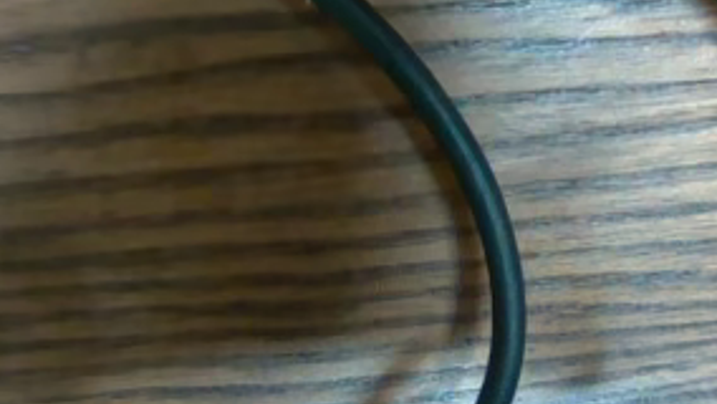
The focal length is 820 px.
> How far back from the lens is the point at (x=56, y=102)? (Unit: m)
about 0.101m
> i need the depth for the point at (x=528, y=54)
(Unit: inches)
about 3.9in
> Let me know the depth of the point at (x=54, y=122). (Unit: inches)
about 4.0in
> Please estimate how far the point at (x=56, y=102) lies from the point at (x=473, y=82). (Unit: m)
about 0.051m
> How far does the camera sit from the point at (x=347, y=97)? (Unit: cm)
about 10.1cm
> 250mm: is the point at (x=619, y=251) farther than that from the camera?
no
